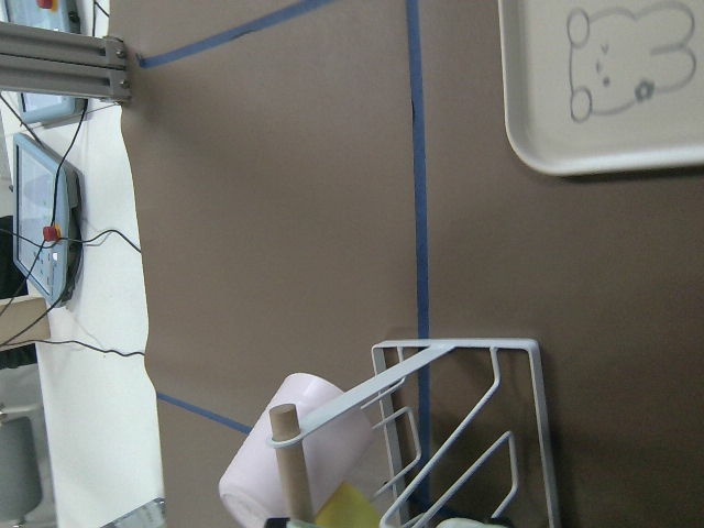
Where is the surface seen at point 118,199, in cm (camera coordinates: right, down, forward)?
(-39.4, -11.3, 86.1)

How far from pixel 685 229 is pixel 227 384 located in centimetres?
45.7

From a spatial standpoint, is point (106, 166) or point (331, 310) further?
point (106, 166)

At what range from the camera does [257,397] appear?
53.6 cm

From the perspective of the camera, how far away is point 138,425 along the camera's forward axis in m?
0.936

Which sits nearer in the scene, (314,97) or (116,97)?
(314,97)

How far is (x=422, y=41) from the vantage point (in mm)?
360

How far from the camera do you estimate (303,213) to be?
0.459 m

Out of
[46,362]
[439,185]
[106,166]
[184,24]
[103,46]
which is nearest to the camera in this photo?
[439,185]

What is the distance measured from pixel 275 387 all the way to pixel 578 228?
32.9 centimetres

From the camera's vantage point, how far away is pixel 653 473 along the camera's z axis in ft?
1.022

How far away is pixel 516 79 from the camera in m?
0.323

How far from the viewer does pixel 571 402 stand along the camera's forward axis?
33.6 centimetres

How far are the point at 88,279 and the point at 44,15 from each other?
0.458 meters

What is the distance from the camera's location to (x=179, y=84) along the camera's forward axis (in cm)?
53.4

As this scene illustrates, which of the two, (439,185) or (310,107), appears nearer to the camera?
(439,185)

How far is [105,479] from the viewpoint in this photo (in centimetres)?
105.3

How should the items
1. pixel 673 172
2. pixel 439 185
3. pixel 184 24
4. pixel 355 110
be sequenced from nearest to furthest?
pixel 673 172, pixel 439 185, pixel 355 110, pixel 184 24

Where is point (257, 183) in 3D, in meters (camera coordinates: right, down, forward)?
(-0.090, -0.080, 0.488)

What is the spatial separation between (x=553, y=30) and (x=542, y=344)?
0.198 meters

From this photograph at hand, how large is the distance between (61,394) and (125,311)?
403mm

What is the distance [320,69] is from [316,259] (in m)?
0.159

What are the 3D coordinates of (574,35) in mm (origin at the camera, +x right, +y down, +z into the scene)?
(130, -136, 299)
